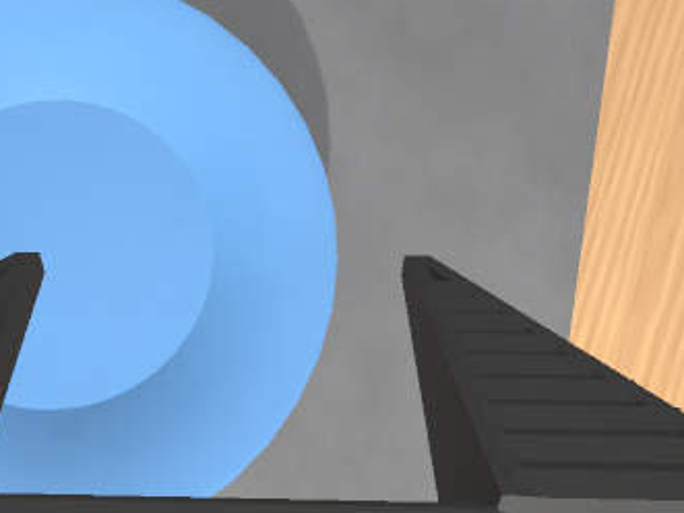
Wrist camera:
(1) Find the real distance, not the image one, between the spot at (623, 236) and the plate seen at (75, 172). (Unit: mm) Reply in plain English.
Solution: distance from the spot at (623, 236) to the plate seen at (75, 172) is roughly 182 millimetres
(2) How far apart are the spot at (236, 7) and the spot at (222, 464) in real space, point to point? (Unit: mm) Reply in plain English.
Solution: The spot at (236, 7) and the spot at (222, 464) are 134 millimetres apart.
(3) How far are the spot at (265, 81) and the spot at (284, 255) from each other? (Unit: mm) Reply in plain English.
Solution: The actual distance between the spot at (265, 81) and the spot at (284, 255) is close to 50 millimetres.
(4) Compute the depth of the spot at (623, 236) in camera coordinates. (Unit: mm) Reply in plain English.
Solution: Along the camera's viewing axis, the spot at (623, 236) is 227 millimetres out.
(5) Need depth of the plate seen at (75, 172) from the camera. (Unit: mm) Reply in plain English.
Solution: From the viewpoint of this photo, the plate seen at (75, 172) is 166 millimetres away.
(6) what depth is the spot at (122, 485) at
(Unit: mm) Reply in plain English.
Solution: From the look of it, the spot at (122, 485) is 168 millimetres from the camera.
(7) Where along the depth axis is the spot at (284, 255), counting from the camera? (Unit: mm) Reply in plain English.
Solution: From the look of it, the spot at (284, 255) is 178 millimetres from the camera.
